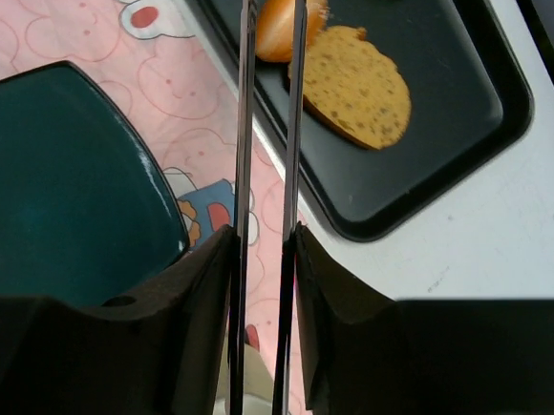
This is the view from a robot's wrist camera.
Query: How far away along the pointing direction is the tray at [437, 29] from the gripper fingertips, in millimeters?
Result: 270 mm
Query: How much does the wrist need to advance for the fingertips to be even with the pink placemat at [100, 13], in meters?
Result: 0.210 m
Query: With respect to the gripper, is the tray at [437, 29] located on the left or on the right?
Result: right
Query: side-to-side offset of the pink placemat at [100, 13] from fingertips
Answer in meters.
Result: left 0.136 m
